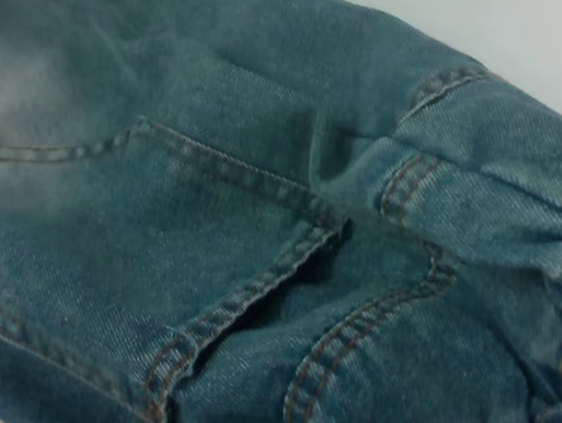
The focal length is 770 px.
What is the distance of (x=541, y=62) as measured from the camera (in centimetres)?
28.8

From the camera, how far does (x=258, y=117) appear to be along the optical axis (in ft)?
0.909

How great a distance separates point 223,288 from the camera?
0.801 ft

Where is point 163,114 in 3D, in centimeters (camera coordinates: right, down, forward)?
(-4.4, -3.6, 28.8)

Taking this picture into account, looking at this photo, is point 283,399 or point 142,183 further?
point 142,183

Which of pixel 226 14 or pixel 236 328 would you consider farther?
pixel 226 14

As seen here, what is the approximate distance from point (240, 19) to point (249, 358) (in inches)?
5.81

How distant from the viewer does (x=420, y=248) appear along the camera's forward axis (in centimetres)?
25.2

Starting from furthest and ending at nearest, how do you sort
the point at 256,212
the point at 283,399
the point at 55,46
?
the point at 55,46 → the point at 256,212 → the point at 283,399

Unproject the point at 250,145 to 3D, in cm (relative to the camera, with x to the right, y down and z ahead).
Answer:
(-1.1, -2.4, 27.6)

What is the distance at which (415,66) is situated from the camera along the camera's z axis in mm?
271

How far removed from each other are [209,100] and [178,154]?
0.023m

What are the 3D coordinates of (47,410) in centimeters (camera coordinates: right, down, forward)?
(-7.5, 6.4, 25.0)

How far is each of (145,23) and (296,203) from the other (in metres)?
0.113

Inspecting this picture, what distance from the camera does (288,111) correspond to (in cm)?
27.7

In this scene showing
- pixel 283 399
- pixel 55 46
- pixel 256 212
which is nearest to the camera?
pixel 283 399

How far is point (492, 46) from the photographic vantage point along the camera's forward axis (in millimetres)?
296

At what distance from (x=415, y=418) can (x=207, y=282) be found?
77 millimetres

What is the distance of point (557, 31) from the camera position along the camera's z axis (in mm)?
294

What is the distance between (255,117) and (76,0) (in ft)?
0.376

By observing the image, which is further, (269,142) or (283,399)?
(269,142)

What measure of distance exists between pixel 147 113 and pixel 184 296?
0.271 ft

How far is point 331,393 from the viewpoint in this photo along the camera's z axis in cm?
21.3
